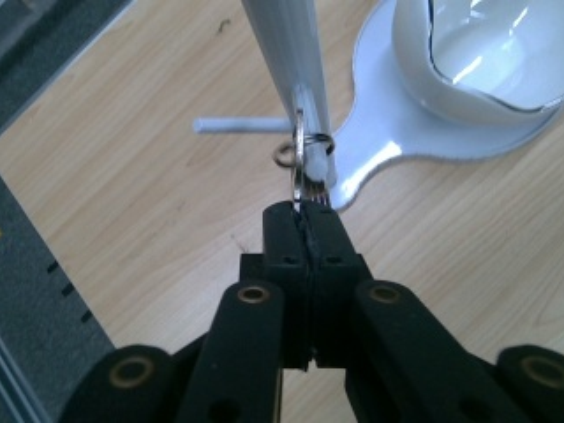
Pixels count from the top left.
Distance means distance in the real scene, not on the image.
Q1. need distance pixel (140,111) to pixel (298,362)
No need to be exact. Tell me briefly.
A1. It comes to 35 cm.

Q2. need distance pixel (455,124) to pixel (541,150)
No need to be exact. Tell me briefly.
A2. It comes to 7 cm.

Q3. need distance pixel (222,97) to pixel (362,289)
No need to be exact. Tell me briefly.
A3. It comes to 32 cm.

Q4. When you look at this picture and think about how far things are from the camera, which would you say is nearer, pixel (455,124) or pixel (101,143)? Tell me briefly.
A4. That would be pixel (455,124).

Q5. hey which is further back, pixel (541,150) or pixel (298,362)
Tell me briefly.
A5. My answer is pixel (541,150).

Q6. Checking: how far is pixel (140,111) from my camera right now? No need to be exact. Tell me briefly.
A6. I'd say 37 cm.

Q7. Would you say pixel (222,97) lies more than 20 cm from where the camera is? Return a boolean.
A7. True

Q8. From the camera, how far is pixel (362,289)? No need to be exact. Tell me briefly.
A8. 8 cm from the camera.

